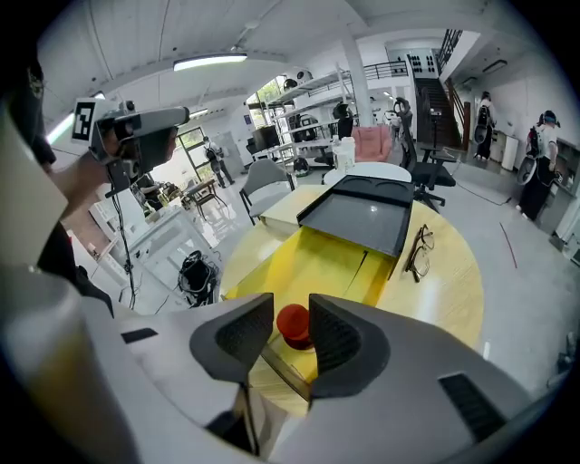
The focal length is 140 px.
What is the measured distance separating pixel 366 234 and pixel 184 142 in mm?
6663

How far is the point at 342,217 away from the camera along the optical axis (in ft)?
0.897

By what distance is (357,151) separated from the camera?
195.3cm

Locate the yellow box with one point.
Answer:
[312, 257]

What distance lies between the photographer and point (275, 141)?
277.5 centimetres

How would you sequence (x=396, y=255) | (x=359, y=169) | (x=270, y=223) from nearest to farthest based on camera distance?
(x=396, y=255), (x=270, y=223), (x=359, y=169)

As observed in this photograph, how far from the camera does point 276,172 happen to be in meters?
1.349

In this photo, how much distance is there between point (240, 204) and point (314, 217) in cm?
301.0

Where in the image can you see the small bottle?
(293, 327)

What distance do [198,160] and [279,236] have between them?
6329 mm

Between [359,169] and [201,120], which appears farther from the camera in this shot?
[201,120]

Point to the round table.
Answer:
(453, 291)

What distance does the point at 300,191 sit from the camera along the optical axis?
0.471 metres

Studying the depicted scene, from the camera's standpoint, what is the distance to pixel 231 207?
2.996 m

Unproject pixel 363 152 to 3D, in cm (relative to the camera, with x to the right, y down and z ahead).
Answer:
(118.3, -122.3, 191.6)

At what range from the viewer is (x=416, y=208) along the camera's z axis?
1.028 ft

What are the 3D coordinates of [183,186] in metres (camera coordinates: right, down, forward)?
(-4.305, -1.670, 4.553)

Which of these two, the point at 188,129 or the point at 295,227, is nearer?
the point at 295,227

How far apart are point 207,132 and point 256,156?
11.205 feet

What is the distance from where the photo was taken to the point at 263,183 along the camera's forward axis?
1.422 meters
